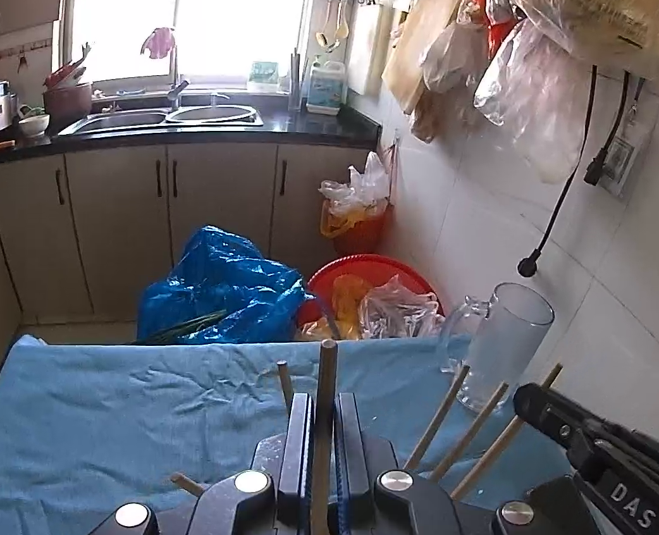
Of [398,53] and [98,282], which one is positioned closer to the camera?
[398,53]

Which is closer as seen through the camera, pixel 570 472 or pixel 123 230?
pixel 570 472

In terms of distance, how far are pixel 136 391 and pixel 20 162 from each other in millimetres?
1156

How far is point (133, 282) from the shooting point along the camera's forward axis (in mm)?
1364

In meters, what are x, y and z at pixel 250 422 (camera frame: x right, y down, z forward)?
(-0.086, 0.166, 0.390)

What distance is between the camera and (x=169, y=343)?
66.9 cm

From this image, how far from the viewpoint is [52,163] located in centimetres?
104.2

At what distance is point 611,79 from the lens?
42.3 centimetres

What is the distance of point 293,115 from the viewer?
4.955 ft

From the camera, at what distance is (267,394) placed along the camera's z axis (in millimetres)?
426

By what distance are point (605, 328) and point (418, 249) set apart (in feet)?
2.03

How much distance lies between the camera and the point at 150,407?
0.38m

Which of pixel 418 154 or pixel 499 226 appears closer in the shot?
pixel 499 226

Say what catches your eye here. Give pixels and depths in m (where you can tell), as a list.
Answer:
- blue cloth [107,420]: 0.349 m
- blue bag [221,288]: 0.779 m
- wooden chopstick [326,389]
- red basin [366,288]: 0.925 m

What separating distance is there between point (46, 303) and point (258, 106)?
1236 millimetres

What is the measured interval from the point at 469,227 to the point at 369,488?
82.4 centimetres

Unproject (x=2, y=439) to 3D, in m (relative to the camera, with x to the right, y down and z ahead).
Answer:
(-0.363, 0.178, 0.283)

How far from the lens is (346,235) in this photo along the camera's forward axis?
119.5 cm
